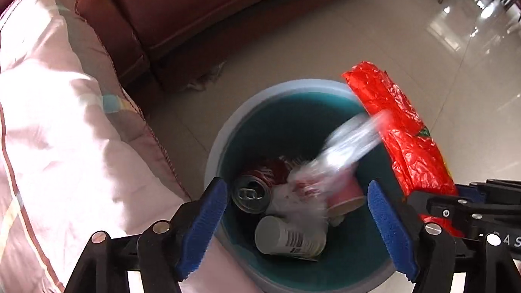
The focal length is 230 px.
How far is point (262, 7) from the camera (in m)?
0.520
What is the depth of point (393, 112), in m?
0.180
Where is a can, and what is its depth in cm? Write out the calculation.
Pixel: (250, 193)
Edges: (243, 171), (271, 192)
Span in pixels = sqrt((271 - 243)**2 + (192 - 171)**2) = 35 px
Actual span ~ 4.2 cm
Depth = focal length * actual span / span in pixels = 230 * 4.2 / 35 = 27.6 cm
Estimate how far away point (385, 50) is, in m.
0.937
